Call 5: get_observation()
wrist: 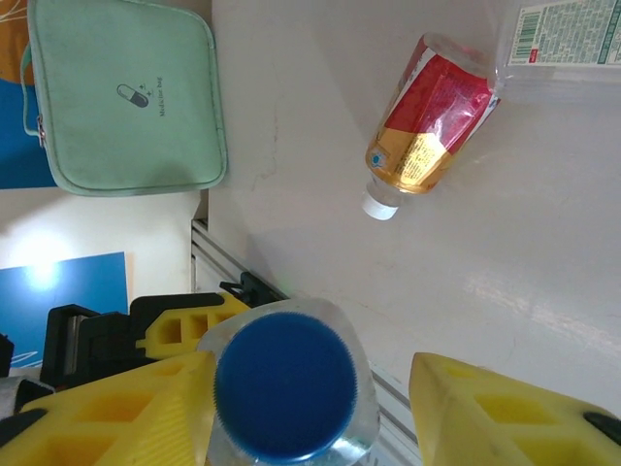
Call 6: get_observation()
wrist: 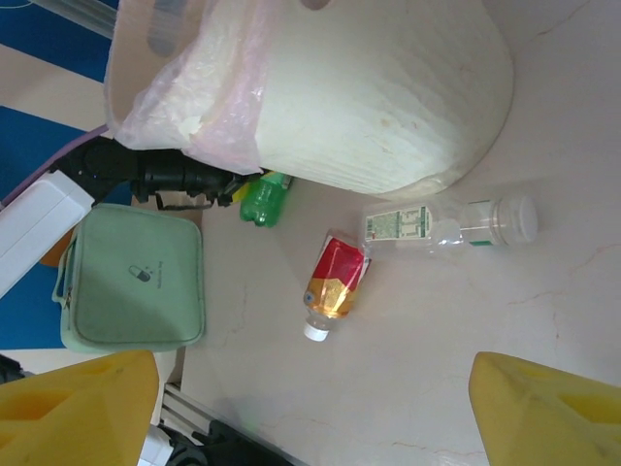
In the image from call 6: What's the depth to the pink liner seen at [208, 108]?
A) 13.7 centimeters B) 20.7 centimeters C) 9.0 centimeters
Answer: B
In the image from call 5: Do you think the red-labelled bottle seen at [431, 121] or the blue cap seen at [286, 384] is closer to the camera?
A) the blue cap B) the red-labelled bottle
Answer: A
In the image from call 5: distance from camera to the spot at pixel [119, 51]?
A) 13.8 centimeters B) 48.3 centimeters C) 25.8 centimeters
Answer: B
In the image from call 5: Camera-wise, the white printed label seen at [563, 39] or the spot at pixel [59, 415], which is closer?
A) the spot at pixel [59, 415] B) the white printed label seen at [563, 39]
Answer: A
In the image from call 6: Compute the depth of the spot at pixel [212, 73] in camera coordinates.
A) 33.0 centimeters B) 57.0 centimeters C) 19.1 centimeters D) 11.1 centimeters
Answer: C
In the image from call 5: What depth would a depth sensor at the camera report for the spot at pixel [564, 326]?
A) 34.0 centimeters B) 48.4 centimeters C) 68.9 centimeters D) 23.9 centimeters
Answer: D
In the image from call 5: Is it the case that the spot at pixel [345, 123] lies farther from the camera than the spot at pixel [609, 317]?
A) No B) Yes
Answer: B
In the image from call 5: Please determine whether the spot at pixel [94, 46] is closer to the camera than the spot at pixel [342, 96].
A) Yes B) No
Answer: B
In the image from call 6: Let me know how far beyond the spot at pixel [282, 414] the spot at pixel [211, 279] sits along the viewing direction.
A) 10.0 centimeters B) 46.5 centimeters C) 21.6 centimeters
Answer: C
